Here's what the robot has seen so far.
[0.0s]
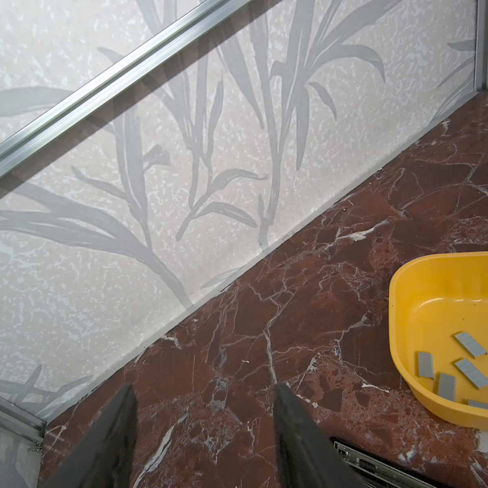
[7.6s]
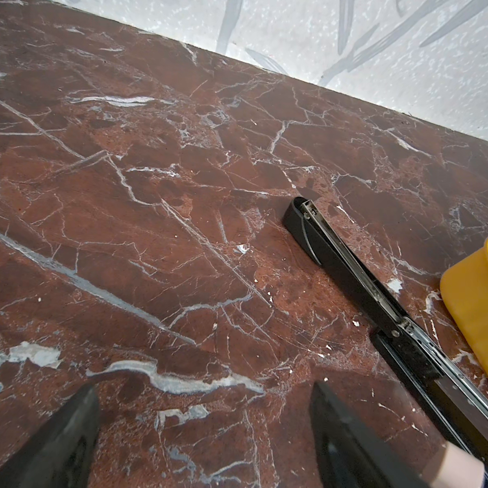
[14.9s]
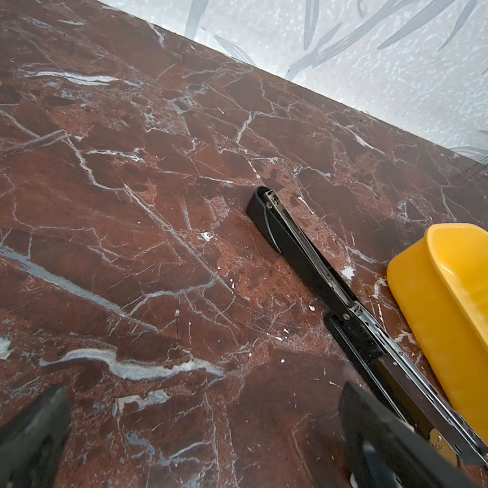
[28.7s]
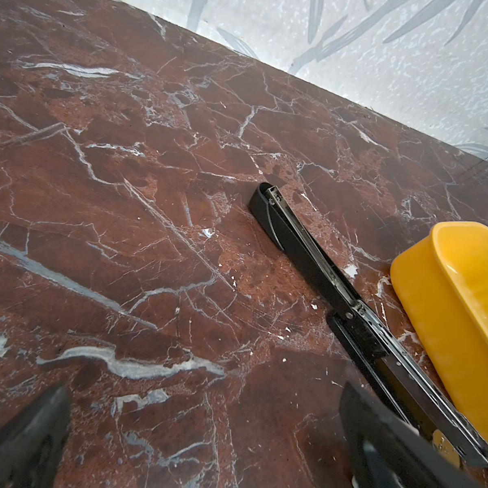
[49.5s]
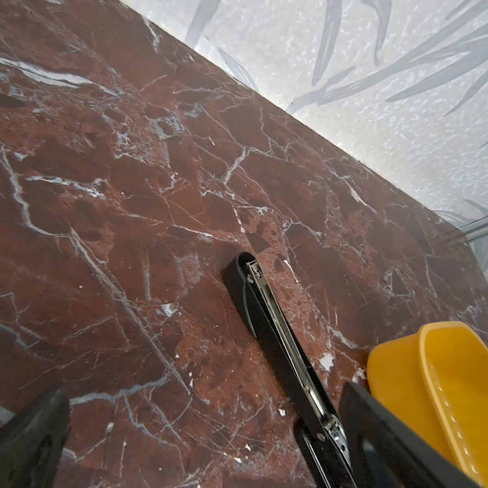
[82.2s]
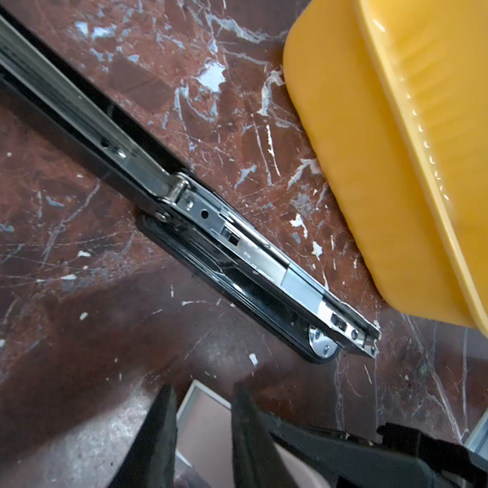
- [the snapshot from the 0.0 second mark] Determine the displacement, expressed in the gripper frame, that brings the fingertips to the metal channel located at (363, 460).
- 153mm right, 199mm down and 81mm forward
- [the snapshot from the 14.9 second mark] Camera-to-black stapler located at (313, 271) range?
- 264mm
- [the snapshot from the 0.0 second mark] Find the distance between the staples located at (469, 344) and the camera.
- 294mm
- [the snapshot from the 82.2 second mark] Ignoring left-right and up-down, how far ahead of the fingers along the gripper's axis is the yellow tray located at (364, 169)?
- 103mm
